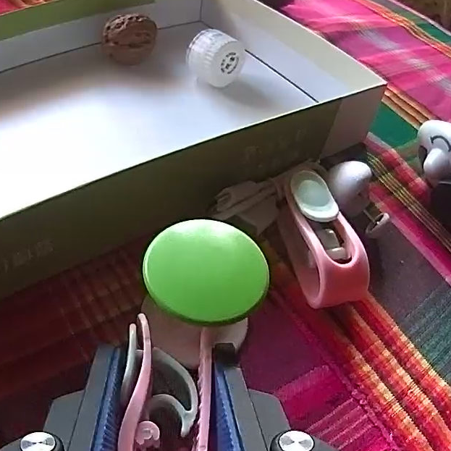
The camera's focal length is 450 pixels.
<question>Judging by depth from the camera, is the white cap @ (214, 57) closer or farther than the green knob?</question>
<answer>Farther</answer>
<question>Is the green knob too big across to fit between gripper fingers set to 80 millimetres?</question>
<answer>No</answer>
<question>What vertical direction in the picture is the green knob from the white cap @ (214, 57), up or down?</question>
<answer>Down</answer>
